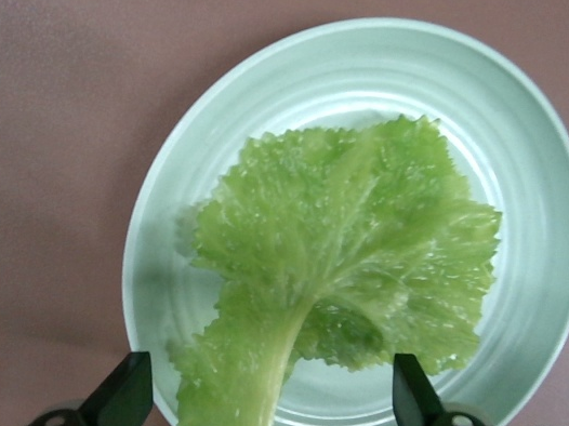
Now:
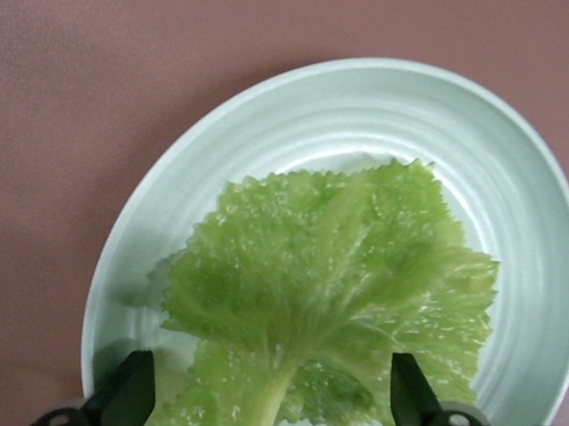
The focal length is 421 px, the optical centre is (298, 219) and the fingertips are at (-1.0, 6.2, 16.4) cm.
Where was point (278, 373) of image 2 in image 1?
[295, 310]
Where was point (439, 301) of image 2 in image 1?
[444, 248]
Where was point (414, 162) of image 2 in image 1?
[421, 119]
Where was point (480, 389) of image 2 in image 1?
[485, 337]
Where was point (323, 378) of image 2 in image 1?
[337, 321]
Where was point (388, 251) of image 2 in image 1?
[397, 203]
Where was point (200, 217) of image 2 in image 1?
[224, 170]
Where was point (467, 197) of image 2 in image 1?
[473, 153]
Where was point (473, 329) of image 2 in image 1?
[477, 277]
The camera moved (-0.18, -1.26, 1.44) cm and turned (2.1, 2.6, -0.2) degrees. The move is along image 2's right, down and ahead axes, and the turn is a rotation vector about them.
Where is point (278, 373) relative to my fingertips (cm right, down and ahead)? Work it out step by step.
In image 1: (295, 310)
Lens distortion: small
With the camera's turn undone = (295, 310) rotated by (-2.1, -2.6, 0.2) degrees = (275, 326)
Parallax in y = 326 - 373 = -47 px
Pixels from centre = 326 - 219 = 107 px
Depth = (focal length · move down - pixels from centre · move ahead) / parallax = (421 · (-1.26) - 107 · 1.44) / (-47) = (-530.46 - 154.08) / (-47) = -684.54 / (-47) = 14.6 cm
Right of the camera = (x - centre x) · depth / focal length = (278 - 298) · 14.6 / 421 = -0.7 cm
Down from the camera = (y - centre y) · depth / focal length = (373 - 219) · 14.6 / 421 = 5.3 cm
From the fingertips = (right, down, depth) - fingertips = (-0.7, 5.3, 14.6) - (-1.0, 6.2, 16.4) = (0.3, -0.9, -1.8) cm
Is that point where the fingertips would close? yes
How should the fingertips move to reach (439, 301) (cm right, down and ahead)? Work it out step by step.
In image 1: (444, 248)
Lens distortion: small
With the camera's turn undone = (444, 248) rotated by (-2.1, -2.6, 0.2) degrees = (423, 263)
Parallax in y = 263 - 301 = -38 px
Pixels from centre = 263 - 219 = 44 px
Depth = (focal length · move down - pixels from centre · move ahead) / parallax = (421 · (-1.26) - 44 · 1.44) / (-38) = (-530.46 - 63.36) / (-38) = -593.82 / (-38) = 15.6 cm
Right of the camera = (x - centre x) · depth / focal length = (439 - 298) · 15.6 / 421 = 5.2 cm
Down from the camera = (y - centre y) · depth / focal length = (301 - 219) · 15.6 / 421 = 3.0 cm
From the fingertips = (right, down, depth) - fingertips = (5.2, 3.0, 15.6) - (-1.0, 6.2, 16.4) = (6.2, -3.2, -0.8) cm
Is that point where the fingertips would close? no
